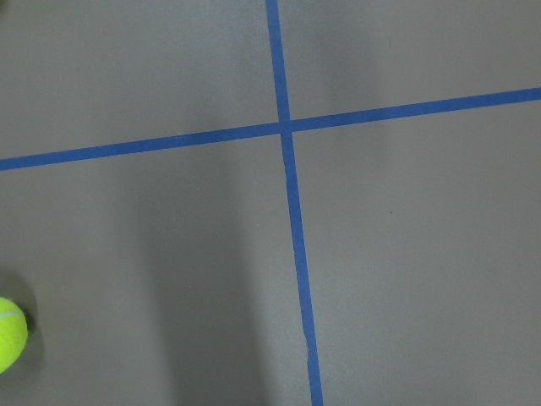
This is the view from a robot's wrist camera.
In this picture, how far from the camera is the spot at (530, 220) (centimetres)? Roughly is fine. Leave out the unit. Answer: 33
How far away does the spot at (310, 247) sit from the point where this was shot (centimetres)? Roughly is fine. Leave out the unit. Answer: 34
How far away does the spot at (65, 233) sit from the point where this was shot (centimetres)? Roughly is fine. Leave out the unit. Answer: 35
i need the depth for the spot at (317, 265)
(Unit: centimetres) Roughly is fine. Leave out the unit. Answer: 34
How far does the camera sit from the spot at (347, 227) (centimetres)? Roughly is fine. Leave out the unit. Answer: 34
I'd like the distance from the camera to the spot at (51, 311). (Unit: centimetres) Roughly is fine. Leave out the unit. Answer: 36
